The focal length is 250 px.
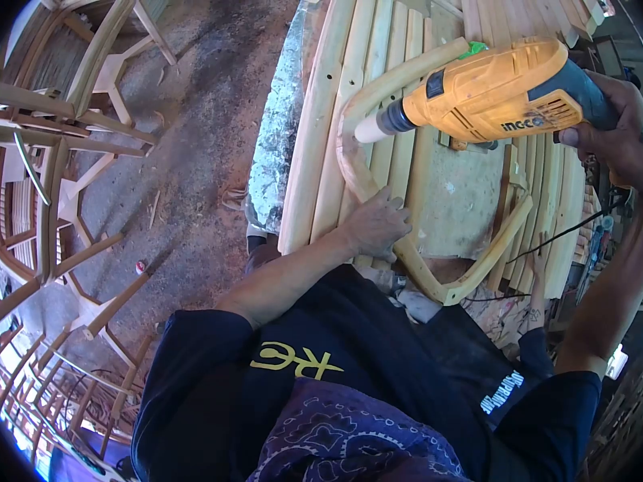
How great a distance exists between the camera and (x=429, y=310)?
3.598ft

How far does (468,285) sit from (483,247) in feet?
0.836

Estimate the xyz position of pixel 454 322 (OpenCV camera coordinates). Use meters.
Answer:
(0.575, 0.359, 0.922)

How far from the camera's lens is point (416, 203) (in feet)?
1.629

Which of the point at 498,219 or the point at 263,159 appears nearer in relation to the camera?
the point at 263,159

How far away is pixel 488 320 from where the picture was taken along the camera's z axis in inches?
78.46

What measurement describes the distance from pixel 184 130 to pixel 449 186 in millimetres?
1210

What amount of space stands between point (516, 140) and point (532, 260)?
44.4cm

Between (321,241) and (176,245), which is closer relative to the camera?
(321,241)

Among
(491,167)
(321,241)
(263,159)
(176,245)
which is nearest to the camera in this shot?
(321,241)

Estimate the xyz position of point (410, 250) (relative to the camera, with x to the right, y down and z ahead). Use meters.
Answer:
(0.178, 0.019, 0.474)

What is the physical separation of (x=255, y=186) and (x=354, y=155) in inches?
8.61

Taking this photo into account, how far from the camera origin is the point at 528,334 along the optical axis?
653 millimetres

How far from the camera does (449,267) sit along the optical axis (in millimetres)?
1757

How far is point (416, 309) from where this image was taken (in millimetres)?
1170

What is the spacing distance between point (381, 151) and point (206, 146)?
983mm

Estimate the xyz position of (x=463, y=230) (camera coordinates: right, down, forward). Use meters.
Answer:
(0.433, -0.028, 0.666)

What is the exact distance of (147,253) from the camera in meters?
1.123

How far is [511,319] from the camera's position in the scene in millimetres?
2004

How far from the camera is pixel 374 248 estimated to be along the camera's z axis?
41.5 cm

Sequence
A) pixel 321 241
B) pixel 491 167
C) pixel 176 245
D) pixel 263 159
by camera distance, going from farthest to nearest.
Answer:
pixel 176 245 → pixel 491 167 → pixel 263 159 → pixel 321 241

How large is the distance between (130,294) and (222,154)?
846 mm

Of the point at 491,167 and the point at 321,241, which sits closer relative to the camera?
the point at 321,241
